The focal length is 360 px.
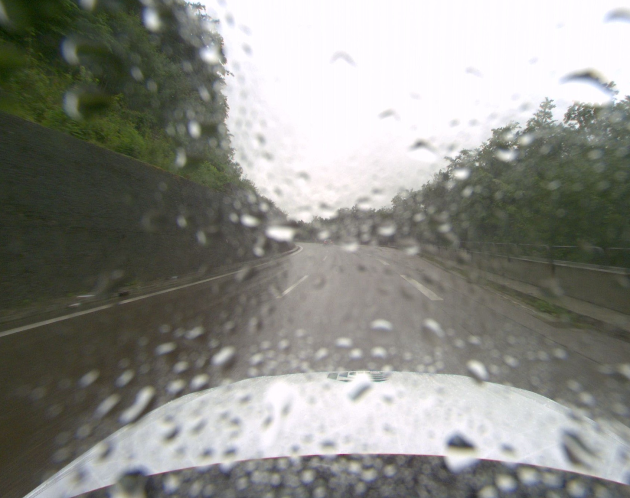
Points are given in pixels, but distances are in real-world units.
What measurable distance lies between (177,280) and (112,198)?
366 cm

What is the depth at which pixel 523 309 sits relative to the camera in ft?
22.9

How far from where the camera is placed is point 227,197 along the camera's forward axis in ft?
87.8

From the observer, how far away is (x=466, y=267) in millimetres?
13939

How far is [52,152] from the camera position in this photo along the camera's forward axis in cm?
1126

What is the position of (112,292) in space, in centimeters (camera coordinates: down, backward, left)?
(119, -1095, 565)

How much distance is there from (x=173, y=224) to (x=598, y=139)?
2413 cm

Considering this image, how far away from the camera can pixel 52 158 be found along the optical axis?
11.2 m

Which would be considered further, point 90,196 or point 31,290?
point 90,196

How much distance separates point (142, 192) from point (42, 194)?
5.10 m

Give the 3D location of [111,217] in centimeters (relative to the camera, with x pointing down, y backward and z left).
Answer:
(-108, -1299, 679)

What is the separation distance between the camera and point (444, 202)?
57588mm

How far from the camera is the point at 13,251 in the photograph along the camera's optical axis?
30.1ft

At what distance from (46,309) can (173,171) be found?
13.3 metres

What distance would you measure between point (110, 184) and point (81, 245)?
288cm

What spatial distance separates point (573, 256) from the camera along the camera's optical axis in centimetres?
1389

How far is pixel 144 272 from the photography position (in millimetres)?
13857

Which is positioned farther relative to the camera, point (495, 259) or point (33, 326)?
point (495, 259)

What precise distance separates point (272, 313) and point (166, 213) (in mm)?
11476

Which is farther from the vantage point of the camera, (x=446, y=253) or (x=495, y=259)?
(x=446, y=253)

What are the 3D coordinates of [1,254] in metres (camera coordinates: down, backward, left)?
(0.11, -8.83, 6.89)

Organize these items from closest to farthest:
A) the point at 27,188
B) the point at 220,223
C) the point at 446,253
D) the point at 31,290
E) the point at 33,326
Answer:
the point at 33,326, the point at 31,290, the point at 27,188, the point at 446,253, the point at 220,223

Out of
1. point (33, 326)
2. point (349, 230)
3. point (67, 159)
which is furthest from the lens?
point (349, 230)
